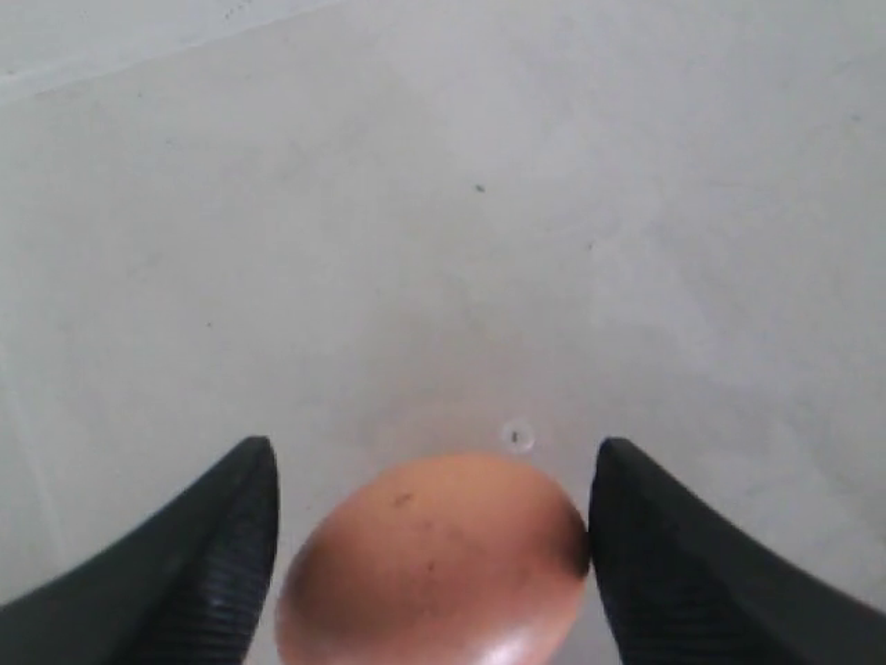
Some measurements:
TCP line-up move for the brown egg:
Right 0.2 cm / down 0.0 cm.
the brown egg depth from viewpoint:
10.3 cm.
